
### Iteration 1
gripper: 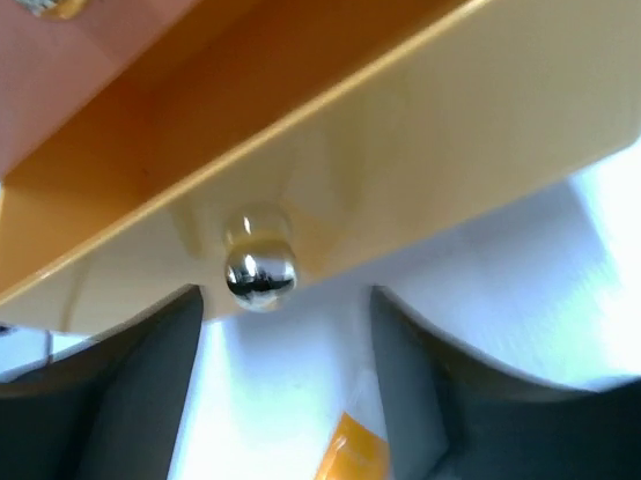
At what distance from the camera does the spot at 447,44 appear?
3.4 in.

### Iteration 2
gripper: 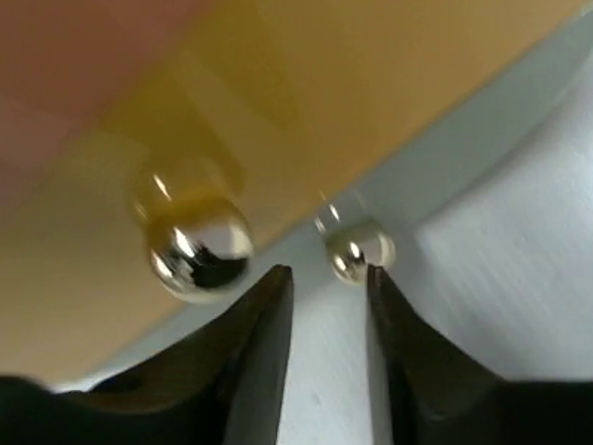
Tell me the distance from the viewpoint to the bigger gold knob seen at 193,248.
4.8 in.
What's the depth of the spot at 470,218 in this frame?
9.0 in.

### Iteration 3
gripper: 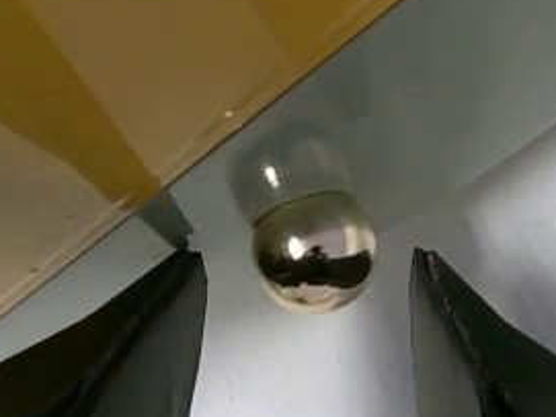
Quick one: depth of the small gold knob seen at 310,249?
5.2 in.

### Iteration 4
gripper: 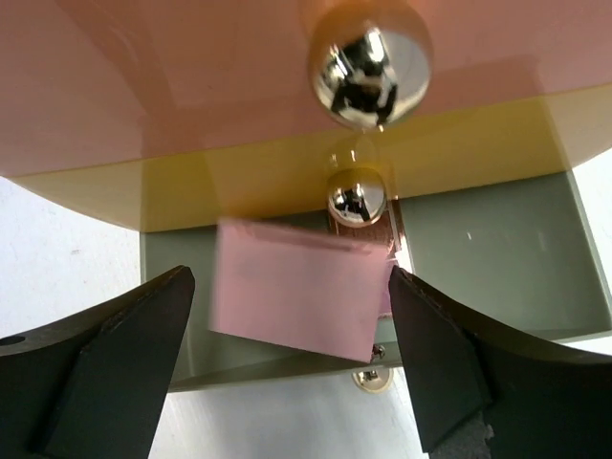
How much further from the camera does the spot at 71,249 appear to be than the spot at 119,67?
8.6 in.
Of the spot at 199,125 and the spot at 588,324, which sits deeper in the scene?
The spot at 588,324.
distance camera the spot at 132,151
4.2 in.

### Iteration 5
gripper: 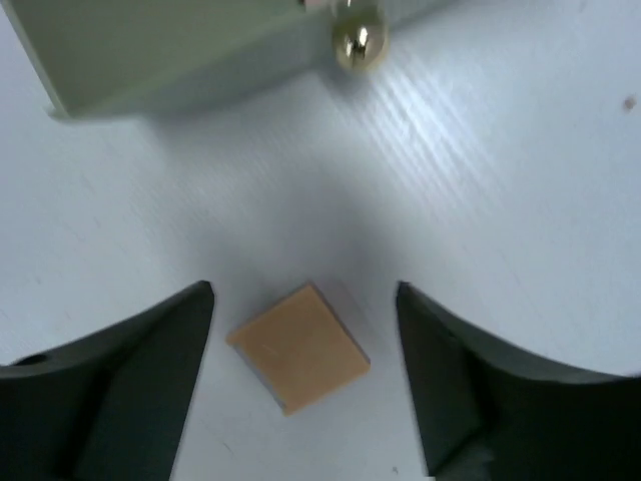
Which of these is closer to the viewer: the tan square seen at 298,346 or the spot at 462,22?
The spot at 462,22.
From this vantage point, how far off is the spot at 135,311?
10.2 in.
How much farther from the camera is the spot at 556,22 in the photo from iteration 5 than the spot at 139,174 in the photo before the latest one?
2.9 in.
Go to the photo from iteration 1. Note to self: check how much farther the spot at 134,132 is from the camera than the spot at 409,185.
5.7 in.
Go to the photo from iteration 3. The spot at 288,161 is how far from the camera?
4.7 in.
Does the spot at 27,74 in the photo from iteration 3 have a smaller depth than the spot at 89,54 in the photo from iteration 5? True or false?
True.
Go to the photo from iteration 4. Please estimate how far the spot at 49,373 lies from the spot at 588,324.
7.9 in.
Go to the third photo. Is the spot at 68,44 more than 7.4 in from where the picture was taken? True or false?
False.
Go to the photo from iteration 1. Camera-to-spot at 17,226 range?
7.3 in.
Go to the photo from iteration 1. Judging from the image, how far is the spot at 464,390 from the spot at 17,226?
7.6 in.
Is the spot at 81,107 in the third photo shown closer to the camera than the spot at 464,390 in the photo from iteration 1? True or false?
False.
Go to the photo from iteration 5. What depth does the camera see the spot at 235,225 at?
9.3 in.
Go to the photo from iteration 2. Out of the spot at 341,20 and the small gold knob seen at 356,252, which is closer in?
The spot at 341,20.
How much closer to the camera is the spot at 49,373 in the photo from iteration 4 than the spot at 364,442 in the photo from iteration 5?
8.0 in.
